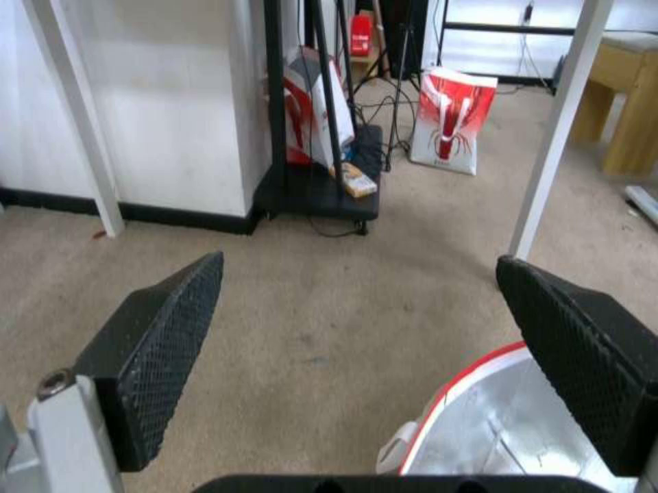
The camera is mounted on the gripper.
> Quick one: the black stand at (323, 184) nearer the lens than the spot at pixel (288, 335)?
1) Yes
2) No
2)
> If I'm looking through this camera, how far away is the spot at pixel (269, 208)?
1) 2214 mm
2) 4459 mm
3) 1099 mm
3)
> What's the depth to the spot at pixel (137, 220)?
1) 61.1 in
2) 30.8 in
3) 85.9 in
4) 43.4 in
4)
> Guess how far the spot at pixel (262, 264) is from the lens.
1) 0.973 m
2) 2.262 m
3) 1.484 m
1)
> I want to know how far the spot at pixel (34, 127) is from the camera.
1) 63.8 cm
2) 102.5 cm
2)
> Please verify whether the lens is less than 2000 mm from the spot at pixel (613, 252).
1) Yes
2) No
1)
